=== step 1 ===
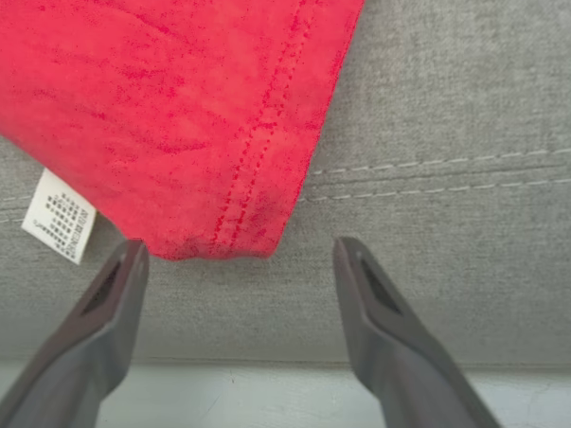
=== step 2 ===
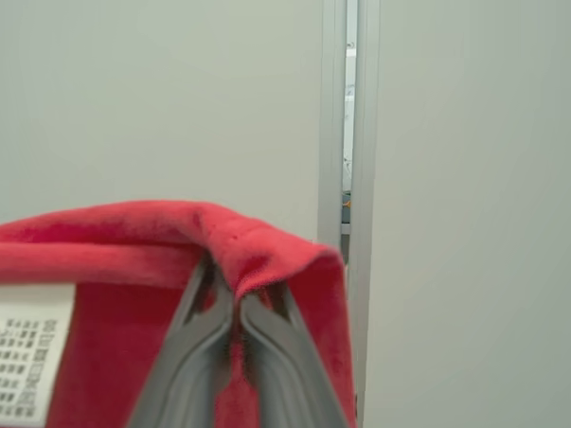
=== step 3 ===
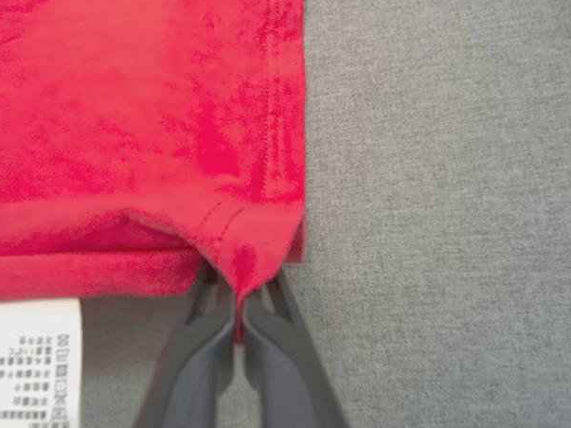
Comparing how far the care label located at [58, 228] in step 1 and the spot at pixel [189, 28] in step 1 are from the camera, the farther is the care label located at [58, 228] in step 1.
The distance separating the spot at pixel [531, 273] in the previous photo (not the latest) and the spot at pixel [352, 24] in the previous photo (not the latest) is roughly 18 in.
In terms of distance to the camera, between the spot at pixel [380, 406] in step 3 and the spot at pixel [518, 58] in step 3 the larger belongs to the spot at pixel [518, 58] in step 3.
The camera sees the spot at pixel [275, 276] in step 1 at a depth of 6 in.
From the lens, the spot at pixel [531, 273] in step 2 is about 28 in away.
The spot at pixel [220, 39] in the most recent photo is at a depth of 9 in.
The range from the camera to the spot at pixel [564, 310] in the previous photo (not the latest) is 27 in.
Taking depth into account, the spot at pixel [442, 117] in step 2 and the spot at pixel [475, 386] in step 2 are 15 in apart.
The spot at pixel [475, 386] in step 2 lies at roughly 28 in from the camera.
